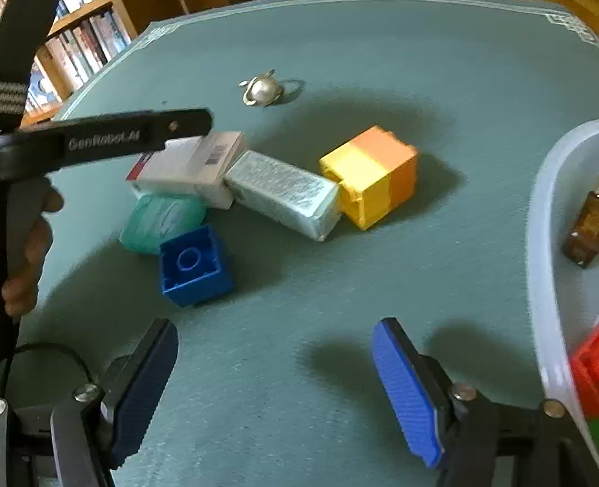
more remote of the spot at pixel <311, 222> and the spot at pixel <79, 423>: the spot at pixel <311, 222>
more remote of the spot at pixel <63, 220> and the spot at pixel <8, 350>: the spot at pixel <63, 220>
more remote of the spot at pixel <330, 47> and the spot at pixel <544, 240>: the spot at pixel <330, 47>
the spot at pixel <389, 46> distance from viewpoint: 283mm
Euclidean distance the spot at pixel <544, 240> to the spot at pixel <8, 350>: 286mm
